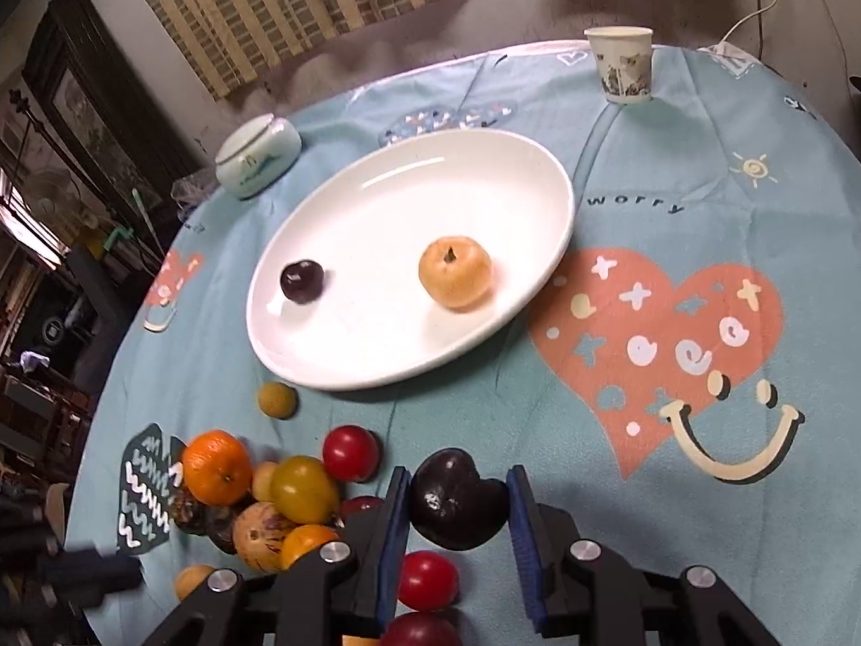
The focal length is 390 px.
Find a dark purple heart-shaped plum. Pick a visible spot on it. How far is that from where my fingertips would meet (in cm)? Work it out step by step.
Where the fingertips would meet: at (465, 487), depth ≈ 12.9 cm
Dark purple heart-shaped plum: at (457, 500), depth ≈ 11.1 cm
Forward = object depth - fingertip depth = 11.1 - 12.9 = -1.8 cm
Right of the fingertips ≈ -0.2 cm
Down from the fingertips ≈ -0.1 cm
Distance = √(forward² + right² + down²) = √((-1.8)² + (-0.2)² + (-0.1)²) = 1.8 cm
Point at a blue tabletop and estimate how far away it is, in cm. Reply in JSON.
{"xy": [783, 505], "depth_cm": 13.1}
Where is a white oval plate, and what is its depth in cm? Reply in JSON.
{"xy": [530, 176], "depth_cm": 25.1}
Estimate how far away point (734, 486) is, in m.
0.146
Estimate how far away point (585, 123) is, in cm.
29.6
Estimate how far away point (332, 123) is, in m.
0.460
